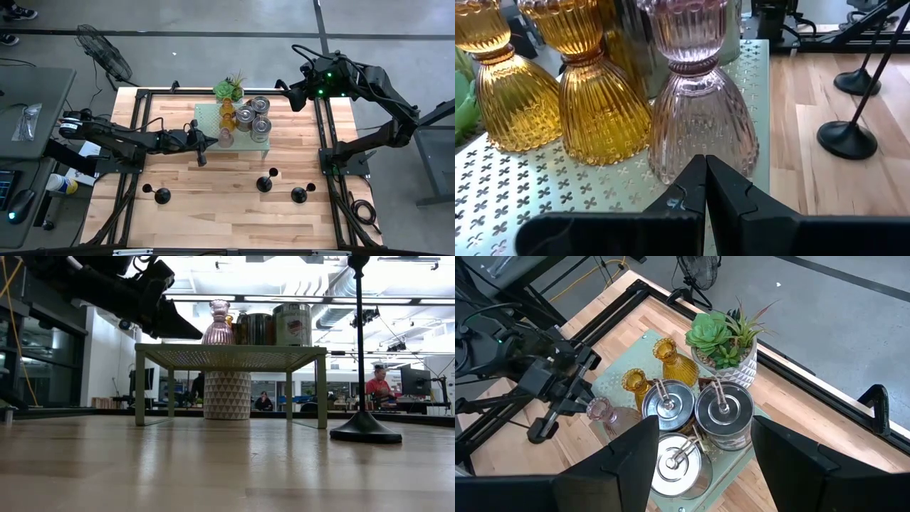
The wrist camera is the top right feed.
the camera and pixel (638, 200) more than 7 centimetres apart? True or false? True
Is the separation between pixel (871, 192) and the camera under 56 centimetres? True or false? True
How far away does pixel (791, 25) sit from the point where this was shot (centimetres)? 54.3
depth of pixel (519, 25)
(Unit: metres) 2.823
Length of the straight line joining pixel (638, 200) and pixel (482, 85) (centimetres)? 13.3
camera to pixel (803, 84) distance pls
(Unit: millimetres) 429
